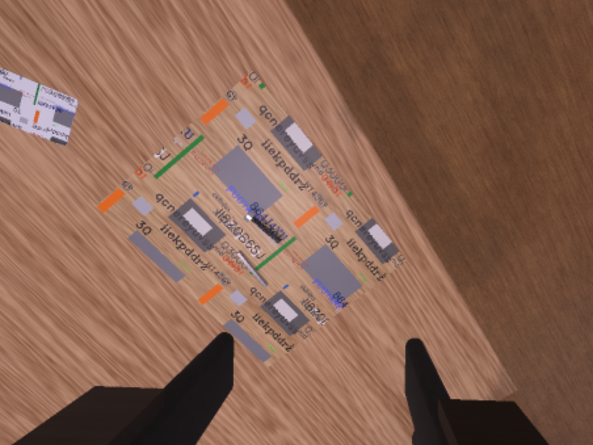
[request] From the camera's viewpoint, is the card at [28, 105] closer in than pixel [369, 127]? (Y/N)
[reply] Y
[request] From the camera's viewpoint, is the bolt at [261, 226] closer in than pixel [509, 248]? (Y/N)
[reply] Y
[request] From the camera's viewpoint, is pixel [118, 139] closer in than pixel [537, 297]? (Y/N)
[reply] Y
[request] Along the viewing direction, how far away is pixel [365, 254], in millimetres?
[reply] 387 millimeters
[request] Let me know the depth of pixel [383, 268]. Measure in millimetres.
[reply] 391 millimeters
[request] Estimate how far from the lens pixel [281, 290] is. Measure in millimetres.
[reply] 409 millimeters
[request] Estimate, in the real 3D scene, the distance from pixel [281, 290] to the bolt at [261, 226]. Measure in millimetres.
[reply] 94 millimeters
